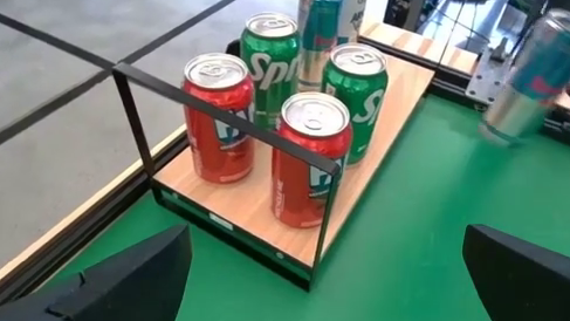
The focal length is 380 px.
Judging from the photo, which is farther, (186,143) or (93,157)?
(93,157)

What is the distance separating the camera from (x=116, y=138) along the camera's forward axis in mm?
1771

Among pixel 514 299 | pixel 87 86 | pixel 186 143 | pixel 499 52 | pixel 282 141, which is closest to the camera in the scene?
pixel 514 299

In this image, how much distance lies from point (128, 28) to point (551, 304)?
286.8 centimetres

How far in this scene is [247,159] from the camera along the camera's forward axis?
1.312 feet

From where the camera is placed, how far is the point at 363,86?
1.179ft

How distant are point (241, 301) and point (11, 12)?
10.136ft

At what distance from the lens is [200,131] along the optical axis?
1.173 ft

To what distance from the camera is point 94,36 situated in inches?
96.54

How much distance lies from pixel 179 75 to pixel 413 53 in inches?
68.15

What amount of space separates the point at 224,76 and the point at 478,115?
468 mm

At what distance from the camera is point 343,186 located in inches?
16.50

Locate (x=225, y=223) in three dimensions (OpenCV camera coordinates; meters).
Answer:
(-0.061, 0.065, 0.390)

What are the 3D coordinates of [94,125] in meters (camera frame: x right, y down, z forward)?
(-0.908, -0.162, 1.826)

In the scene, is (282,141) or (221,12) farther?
(221,12)

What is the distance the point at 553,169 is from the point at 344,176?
0.336m

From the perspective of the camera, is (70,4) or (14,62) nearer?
(14,62)

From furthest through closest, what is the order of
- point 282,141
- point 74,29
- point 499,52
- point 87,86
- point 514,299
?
point 74,29 > point 87,86 > point 499,52 > point 282,141 > point 514,299

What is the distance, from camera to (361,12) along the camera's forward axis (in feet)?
1.732

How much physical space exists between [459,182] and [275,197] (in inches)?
11.27

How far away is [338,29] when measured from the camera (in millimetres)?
533

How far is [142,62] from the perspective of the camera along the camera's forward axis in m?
2.273

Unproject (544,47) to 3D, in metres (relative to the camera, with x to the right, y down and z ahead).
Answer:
(0.252, -0.109, 0.362)
